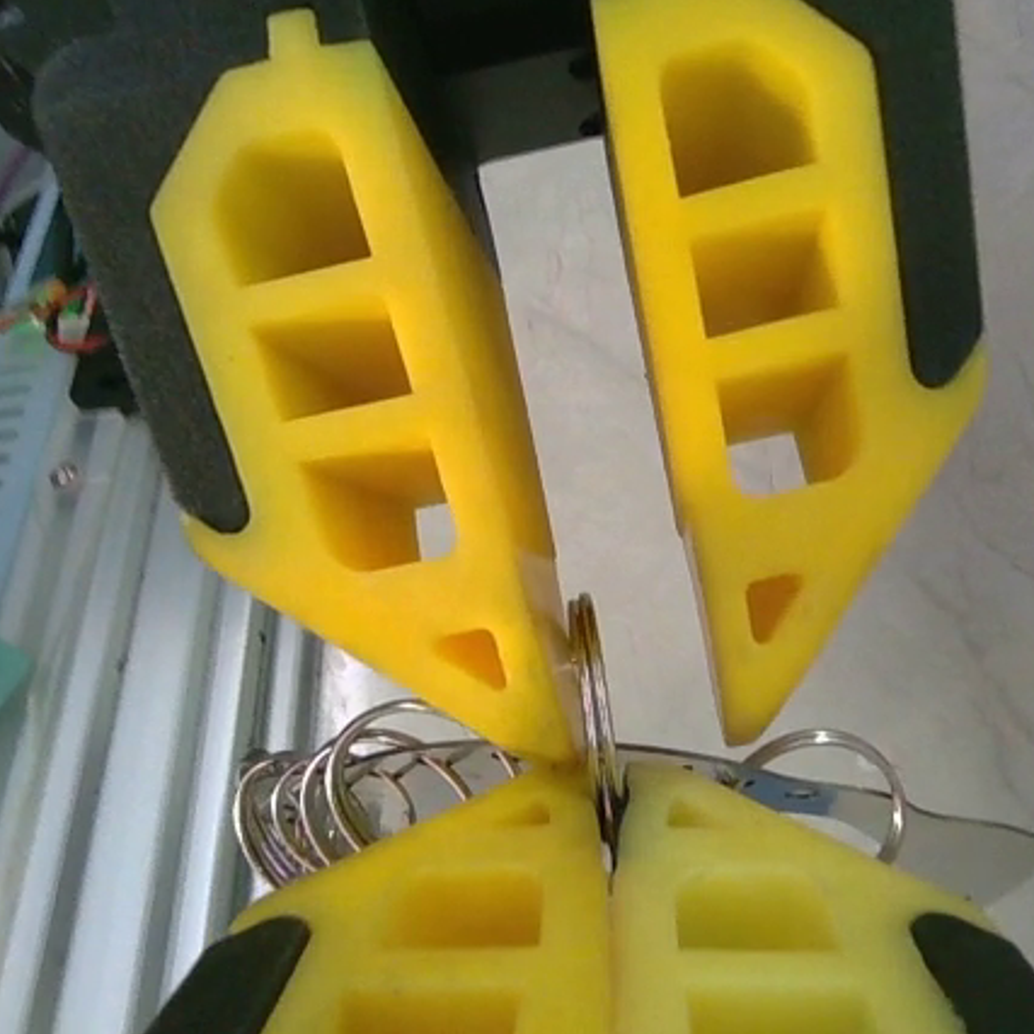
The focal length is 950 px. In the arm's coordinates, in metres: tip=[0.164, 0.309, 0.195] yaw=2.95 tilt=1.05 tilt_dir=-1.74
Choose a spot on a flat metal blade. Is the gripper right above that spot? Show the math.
Flat metal blade: pixel (979, 843)
Where the gripper would land: (642, 990)
Gap right in the image ~ 0.091 m
Gap up in the image ~ 0.032 m
Image right, in the arm's axes = (cos(yaw), sin(yaw)) = (cos(2.95), sin(2.95)) = (-0.982, 0.190)
Image up, in the arm's axes = (-sin(yaw), cos(yaw)) = (-0.190, -0.982)
Move = gap right * image right + gap up * image up = 0.091 * (-0.982, 0.190) + 0.032 * (-0.190, -0.982) = (-0.095, -0.014) m
Goal = tip + move = (0.164, 0.309) + (-0.095, -0.014) = (0.069, 0.295) m
Distance to move = sqrt((-0.095)**2 + (-0.014)**2) = 0.096 m
Lined up (within 0.02 m)? 0.096 >= 0.02, so no
